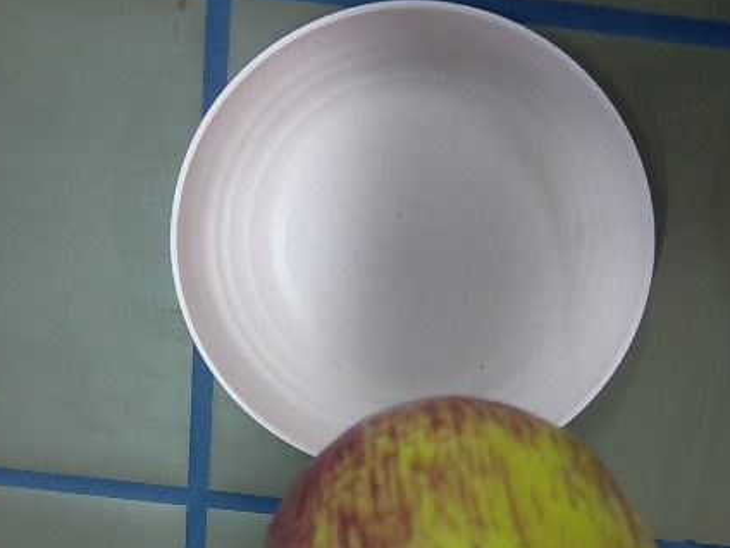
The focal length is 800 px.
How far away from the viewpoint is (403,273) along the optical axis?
35.5 cm

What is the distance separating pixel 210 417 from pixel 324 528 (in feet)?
0.869

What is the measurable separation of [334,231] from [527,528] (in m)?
0.244

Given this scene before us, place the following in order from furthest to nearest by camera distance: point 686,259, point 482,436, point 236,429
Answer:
point 236,429 → point 686,259 → point 482,436

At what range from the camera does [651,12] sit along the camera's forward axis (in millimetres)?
326

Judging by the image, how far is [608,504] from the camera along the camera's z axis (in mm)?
131

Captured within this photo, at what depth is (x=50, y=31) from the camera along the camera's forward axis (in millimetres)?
346

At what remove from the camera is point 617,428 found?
1.210 ft

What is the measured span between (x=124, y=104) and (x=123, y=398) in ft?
0.449

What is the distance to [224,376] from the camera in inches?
13.82

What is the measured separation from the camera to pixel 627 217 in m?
0.326

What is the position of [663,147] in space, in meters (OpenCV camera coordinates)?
(0.127, -0.054, 0.338)

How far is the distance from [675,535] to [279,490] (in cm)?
19.6

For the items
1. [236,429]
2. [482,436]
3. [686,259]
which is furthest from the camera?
[236,429]

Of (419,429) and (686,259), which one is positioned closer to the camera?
(419,429)

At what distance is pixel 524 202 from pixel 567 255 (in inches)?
1.19

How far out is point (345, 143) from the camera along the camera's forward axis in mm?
344

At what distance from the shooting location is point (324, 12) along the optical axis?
33.6 centimetres

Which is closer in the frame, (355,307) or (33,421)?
(355,307)

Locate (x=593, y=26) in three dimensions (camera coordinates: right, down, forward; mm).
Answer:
(94, -101, 329)

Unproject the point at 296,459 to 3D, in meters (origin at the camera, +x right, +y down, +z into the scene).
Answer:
(-0.033, 0.090, 0.384)

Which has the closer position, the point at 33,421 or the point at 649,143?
the point at 649,143

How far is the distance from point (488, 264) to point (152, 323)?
0.157 metres
